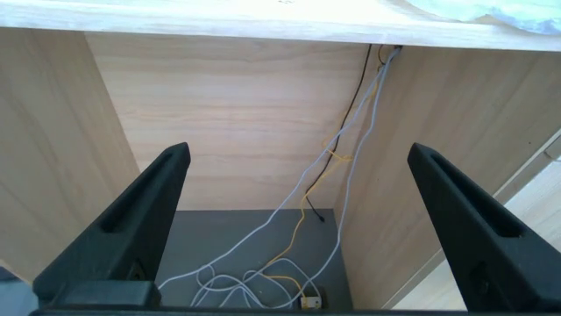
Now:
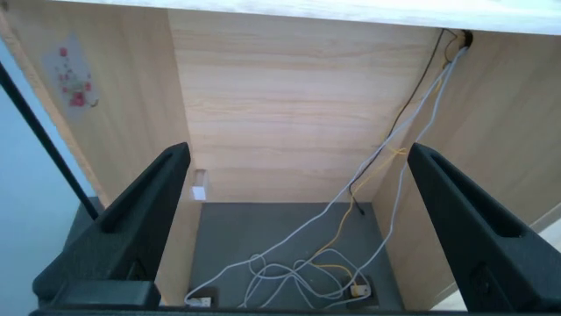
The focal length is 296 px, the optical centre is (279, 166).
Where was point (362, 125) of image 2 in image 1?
[308, 131]
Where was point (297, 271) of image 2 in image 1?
[246, 283]
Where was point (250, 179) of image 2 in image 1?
[201, 186]
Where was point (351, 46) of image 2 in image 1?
[280, 49]
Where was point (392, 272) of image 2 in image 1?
[347, 283]
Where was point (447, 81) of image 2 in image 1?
[385, 84]
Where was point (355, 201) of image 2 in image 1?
[312, 207]
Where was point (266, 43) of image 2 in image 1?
[188, 47]
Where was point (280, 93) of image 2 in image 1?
[214, 98]
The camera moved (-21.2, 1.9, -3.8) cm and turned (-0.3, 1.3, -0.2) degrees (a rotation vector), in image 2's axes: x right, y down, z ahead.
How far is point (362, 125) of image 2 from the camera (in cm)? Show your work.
In image 1: (308, 131)
Lens distortion: small
Without the rotation = (308, 131) rotated by (0.3, -1.3, 0.2) degrees = (301, 130)
Parallax in x = 301 - 362 = -61 px
Pixels from centre = 301 - 279 = 22 px
Depth = (focal length * move right - pixels from centre * move ahead) / parallax = (296 * (-21.2) - 22 * (-3.8)) / (-61) = (-6275.2 - (-83.6)) / (-61) = -6191.6 / (-61) = 101.5 cm
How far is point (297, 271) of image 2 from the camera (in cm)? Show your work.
In image 1: (246, 283)
Lens distortion: small
Without the rotation = (246, 283) rotated by (0.3, -1.3, 0.2) degrees = (239, 281)
Parallax in x = 239 - 297 = -58 px
Pixels from centre = 239 - 279 = -40 px
Depth = (focal length * move right - pixels from centre * move ahead) / parallax = (296 * (-21.2) - (-40) * (-3.8)) / (-58) = (-6275.2 - 152) / (-58) = -6427.2 / (-58) = 110.8 cm
